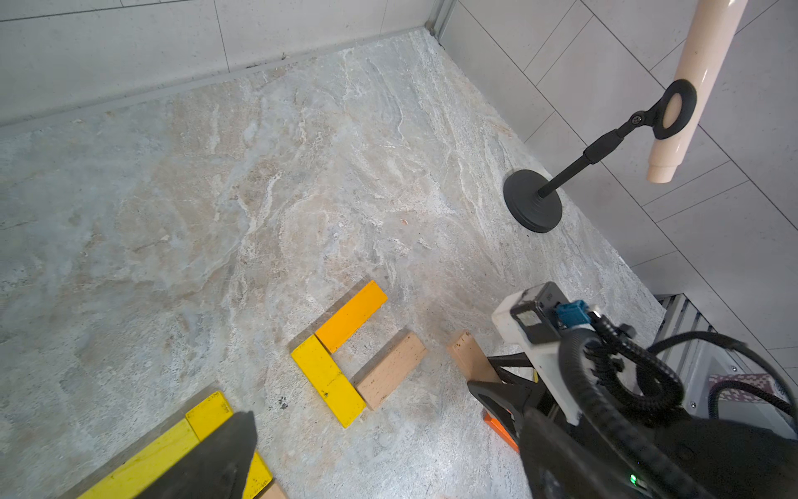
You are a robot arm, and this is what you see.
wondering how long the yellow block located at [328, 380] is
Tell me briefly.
I make the yellow block located at [328, 380] about 8.9 cm.
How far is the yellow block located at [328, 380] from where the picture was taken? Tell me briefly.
I'd say 28.5 cm.
